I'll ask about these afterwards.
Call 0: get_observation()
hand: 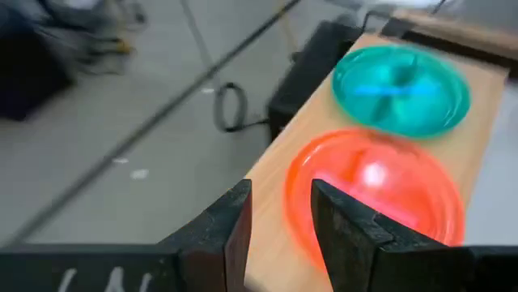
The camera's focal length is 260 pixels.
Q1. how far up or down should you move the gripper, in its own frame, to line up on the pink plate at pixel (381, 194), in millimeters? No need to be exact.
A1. The pink plate at pixel (381, 194) is 73 mm down.

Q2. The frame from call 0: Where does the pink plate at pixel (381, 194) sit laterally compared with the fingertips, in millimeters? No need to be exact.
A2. 106 mm to the right to line up with the pink plate at pixel (381, 194).

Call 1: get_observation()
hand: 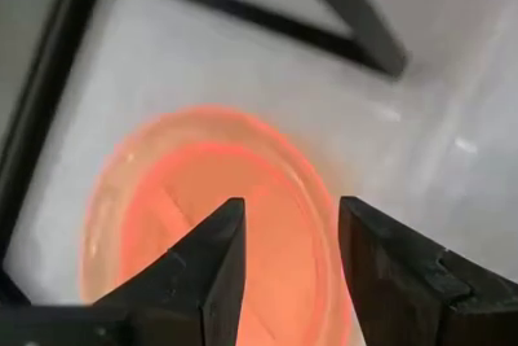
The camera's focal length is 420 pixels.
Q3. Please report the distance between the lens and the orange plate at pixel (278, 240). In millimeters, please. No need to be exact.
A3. Around 203 mm.

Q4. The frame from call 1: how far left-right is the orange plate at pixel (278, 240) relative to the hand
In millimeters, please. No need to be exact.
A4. Something like 2 mm to the left.

